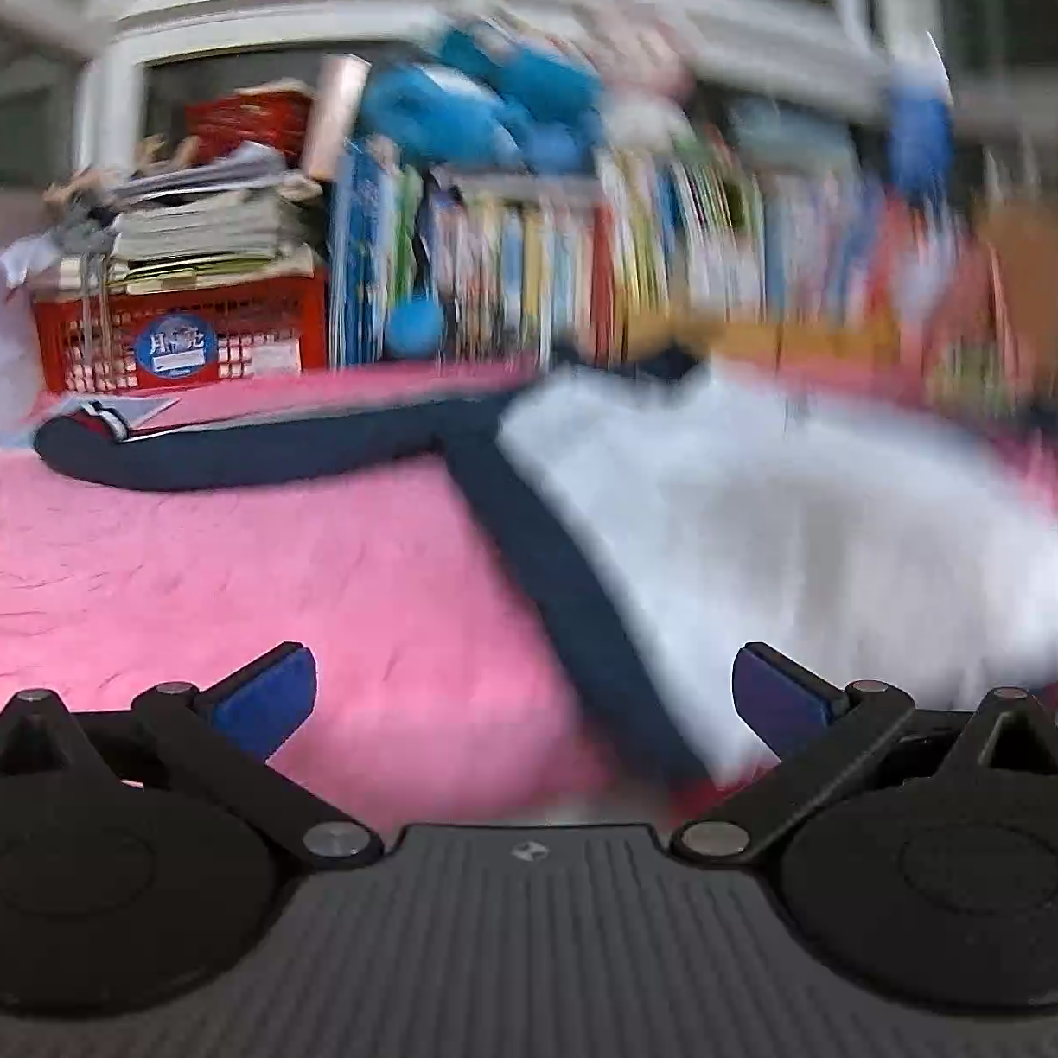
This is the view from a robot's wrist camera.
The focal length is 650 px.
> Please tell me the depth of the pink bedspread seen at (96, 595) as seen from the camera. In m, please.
0.266 m
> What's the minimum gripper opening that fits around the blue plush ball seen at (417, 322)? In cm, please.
6.4 cm
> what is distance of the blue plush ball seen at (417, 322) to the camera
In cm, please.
68.0 cm
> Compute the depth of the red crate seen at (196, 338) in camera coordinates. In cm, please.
62.5 cm
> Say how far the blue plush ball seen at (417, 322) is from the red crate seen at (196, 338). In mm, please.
249 mm
